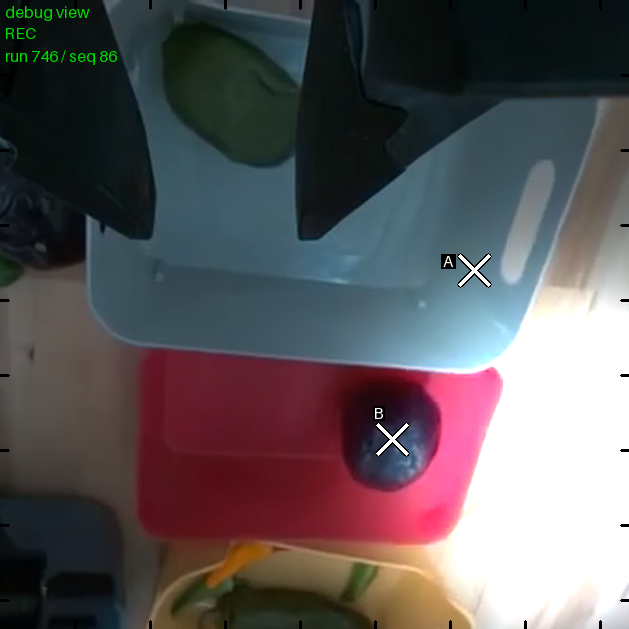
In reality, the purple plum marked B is 5.4cm wide.
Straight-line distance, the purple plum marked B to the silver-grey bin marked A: 10.3cm.
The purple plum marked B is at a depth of 31.6cm.
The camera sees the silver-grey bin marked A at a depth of 29.3cm.
